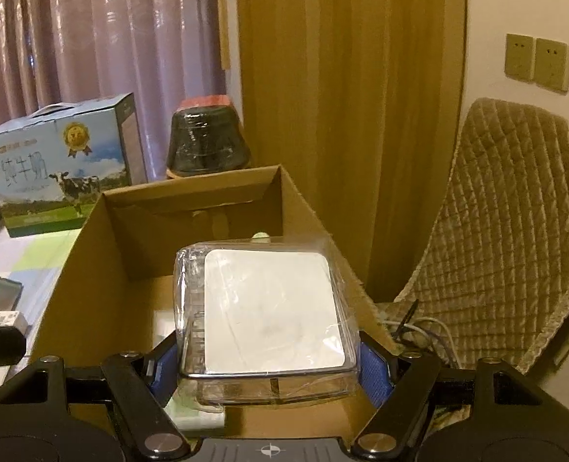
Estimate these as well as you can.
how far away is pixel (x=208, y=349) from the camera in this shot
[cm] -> The depth is 11.8 centimetres.
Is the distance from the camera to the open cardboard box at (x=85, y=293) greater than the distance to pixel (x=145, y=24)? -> No.
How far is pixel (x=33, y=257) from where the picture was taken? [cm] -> 49.2 centimetres from the camera.
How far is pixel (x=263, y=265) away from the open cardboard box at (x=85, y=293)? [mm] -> approx 225 millimetres
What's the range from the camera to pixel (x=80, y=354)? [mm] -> 244 millimetres from the camera.
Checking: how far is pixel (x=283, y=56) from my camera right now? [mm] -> Estimated at 646 millimetres.
